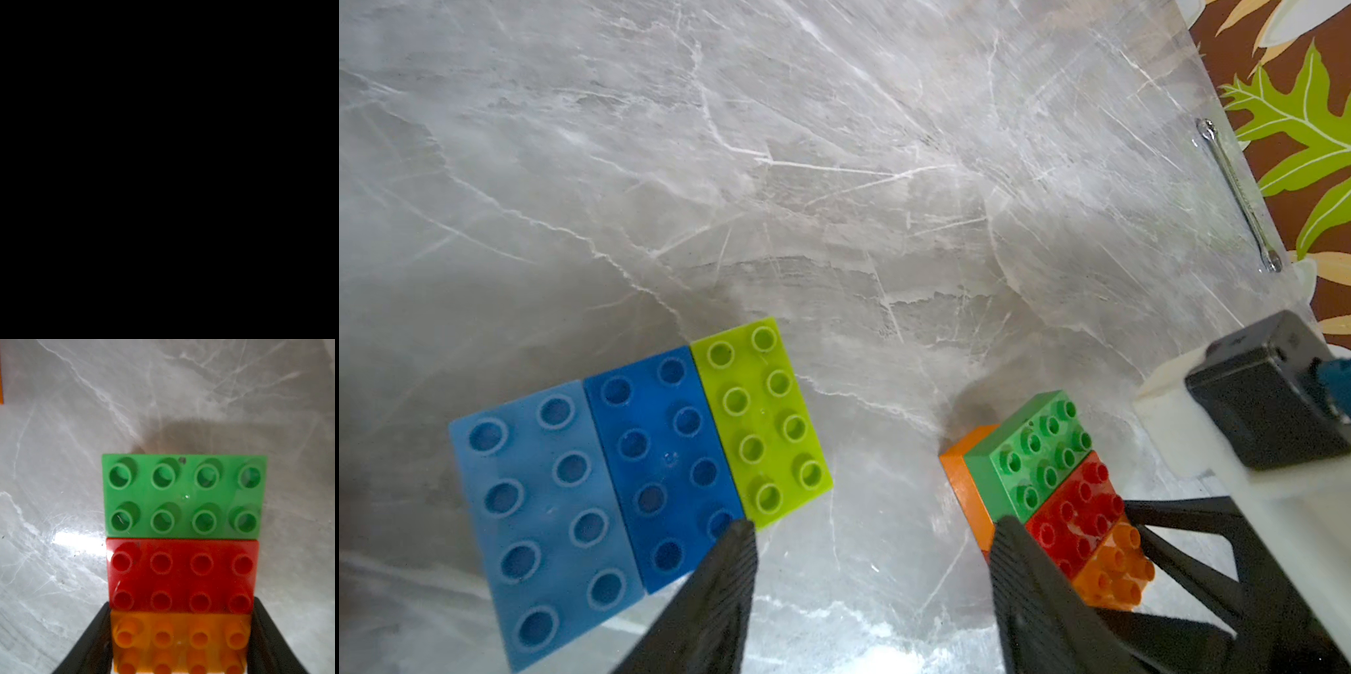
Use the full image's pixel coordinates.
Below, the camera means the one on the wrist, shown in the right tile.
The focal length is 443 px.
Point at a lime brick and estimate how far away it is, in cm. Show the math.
Location: (764, 420)
Endpoints: (720, 438), (807, 408)
Apparent size = √((807 − 720)² + (438 − 408)²) = 92 px
Actual size ≈ 3.1 cm
Distance = focal length × actual size / apparent size = 443 × 3.1 / 92 = 14.9 cm
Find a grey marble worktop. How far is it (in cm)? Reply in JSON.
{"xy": [723, 142], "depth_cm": 22.4}
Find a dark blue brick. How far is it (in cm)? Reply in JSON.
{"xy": [666, 464], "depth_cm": 13.7}
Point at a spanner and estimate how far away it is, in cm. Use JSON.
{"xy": [1238, 194], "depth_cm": 50.0}
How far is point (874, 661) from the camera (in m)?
0.19
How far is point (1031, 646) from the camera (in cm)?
7.6
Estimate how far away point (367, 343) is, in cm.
14.4
